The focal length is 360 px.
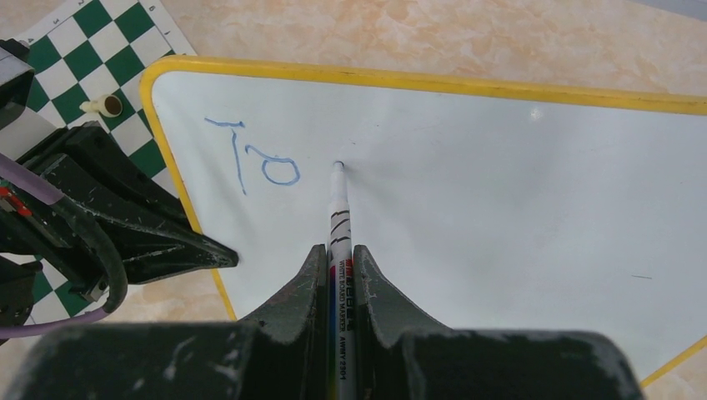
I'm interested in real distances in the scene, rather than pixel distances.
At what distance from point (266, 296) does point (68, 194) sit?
14.7cm

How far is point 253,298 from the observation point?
292mm

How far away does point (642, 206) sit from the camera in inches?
6.90

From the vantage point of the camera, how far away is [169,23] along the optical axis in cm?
41.1

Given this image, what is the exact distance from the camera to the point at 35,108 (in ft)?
1.358

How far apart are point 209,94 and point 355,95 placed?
71 millimetres

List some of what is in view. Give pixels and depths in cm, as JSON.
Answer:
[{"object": "whiteboard marker", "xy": [340, 225], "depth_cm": 14.1}, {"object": "pale pawn", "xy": [104, 105], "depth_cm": 38.4}]

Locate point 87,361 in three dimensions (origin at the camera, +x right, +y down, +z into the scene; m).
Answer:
(-0.024, 0.014, 0.032)

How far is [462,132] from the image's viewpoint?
165 mm

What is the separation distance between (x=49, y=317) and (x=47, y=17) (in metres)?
0.350

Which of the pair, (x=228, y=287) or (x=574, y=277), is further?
(x=228, y=287)

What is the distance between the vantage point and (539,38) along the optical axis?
0.375m

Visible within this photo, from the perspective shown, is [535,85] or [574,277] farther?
[574,277]

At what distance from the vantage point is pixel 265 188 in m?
0.208

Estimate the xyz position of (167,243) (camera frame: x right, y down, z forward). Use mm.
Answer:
(-126, 28, 243)

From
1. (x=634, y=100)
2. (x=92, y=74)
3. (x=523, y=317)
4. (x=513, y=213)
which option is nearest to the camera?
(x=634, y=100)

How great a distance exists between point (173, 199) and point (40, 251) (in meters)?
0.079

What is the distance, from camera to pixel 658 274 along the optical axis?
203 mm
